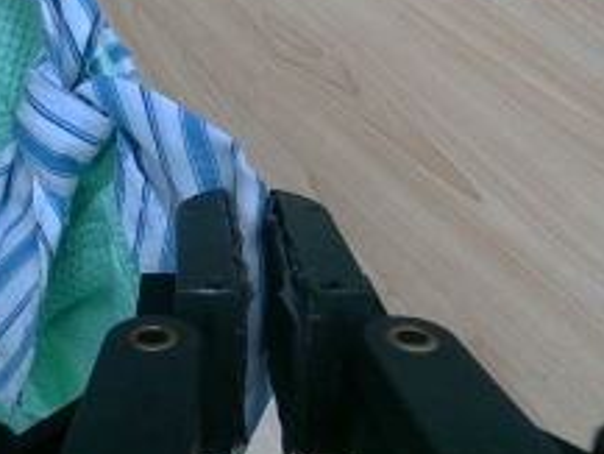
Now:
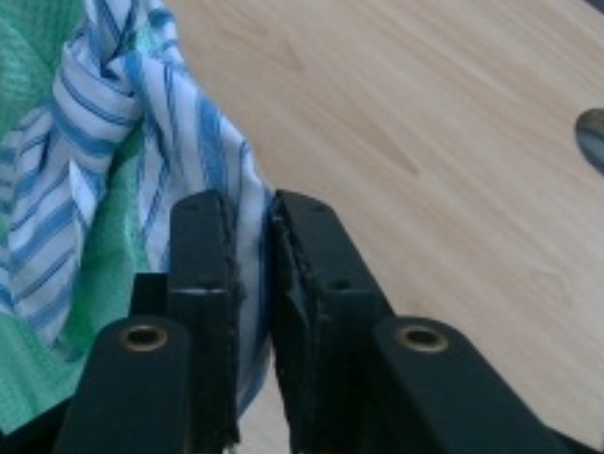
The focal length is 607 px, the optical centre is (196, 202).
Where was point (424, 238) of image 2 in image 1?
[488, 269]
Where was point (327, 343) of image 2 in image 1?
on the gripper
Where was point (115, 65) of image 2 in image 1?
moved
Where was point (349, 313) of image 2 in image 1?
on the gripper
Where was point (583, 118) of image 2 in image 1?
out of view
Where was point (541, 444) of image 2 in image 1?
on the gripper
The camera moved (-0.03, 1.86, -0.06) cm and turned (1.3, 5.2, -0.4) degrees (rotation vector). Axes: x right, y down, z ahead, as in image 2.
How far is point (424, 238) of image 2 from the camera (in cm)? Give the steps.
Match in image 1: (488, 269)
Lens distortion: small
Corrected for the turn = (488, 269) rotated by (-1.3, -5.2, 0.4) degrees = (423, 282)
Shift in y = 282 − 238 = 44 px
Pixels from centre = 282 − 202 = 80 px
Depth = (focal length × move down − pixels from centre × move ahead) ÷ shift = (607 × 1.86 − 80 × (-0.06)) ÷ 44 = (1129.02 − (-4.8)) ÷ 44 = 1133.82 ÷ 44 = 25.8 cm
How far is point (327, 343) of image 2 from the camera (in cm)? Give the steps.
Match in image 1: it moves with the camera, so can't triangulate
Depth by eye ≈ 7.1 cm
